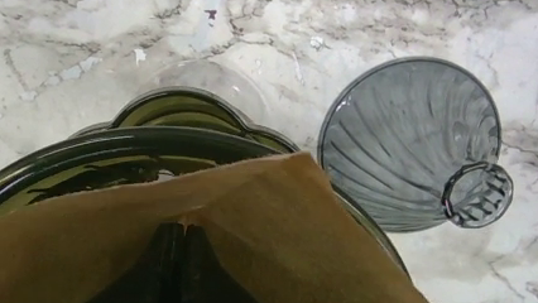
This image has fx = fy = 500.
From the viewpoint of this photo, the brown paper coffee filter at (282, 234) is 11.9cm away.
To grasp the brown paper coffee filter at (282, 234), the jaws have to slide right.
